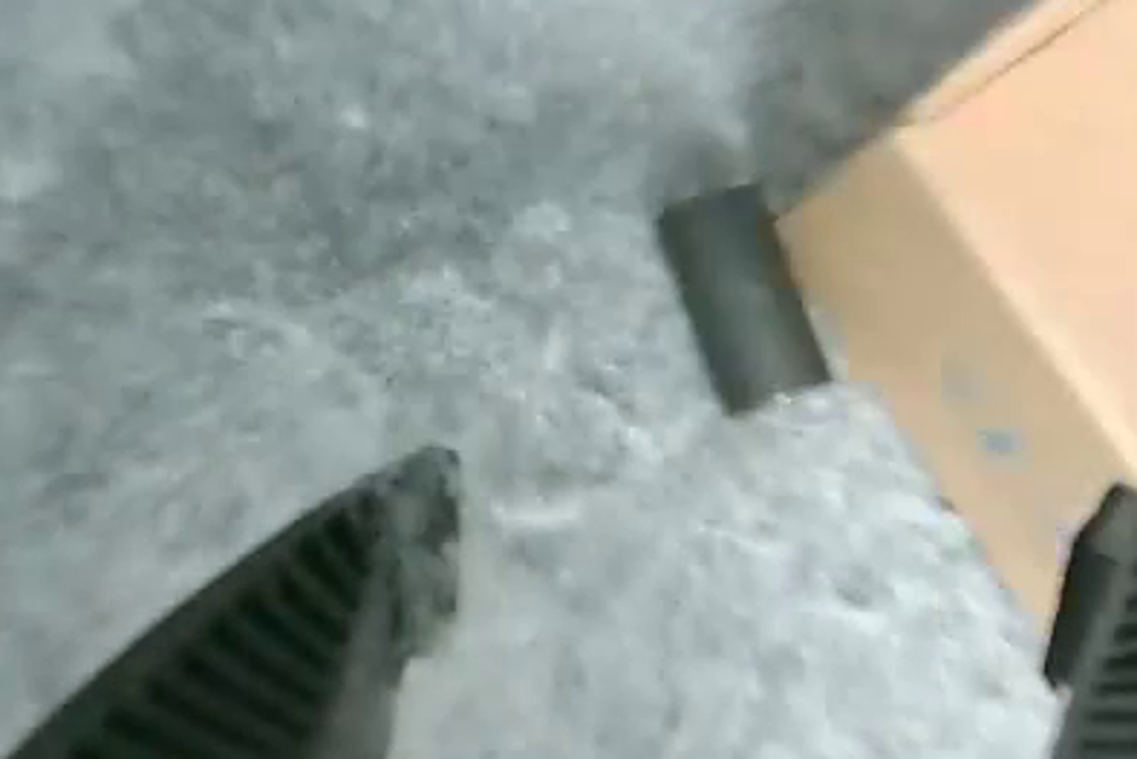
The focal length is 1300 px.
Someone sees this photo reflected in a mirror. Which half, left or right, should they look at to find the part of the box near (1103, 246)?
left
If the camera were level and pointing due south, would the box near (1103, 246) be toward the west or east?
west
